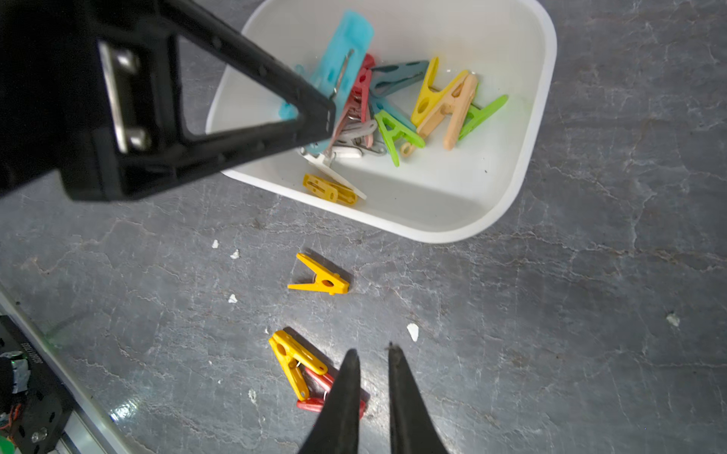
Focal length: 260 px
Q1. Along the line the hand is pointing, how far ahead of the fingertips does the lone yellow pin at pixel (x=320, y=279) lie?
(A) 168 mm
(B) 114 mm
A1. B

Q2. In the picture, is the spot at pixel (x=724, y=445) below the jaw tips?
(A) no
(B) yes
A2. B

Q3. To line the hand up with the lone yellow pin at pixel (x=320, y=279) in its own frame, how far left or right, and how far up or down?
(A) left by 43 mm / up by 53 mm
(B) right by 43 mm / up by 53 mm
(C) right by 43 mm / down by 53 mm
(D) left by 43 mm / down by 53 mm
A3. D

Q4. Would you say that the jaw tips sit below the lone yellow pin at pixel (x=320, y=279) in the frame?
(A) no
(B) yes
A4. B

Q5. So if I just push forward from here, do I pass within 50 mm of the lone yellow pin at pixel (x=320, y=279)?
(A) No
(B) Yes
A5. A

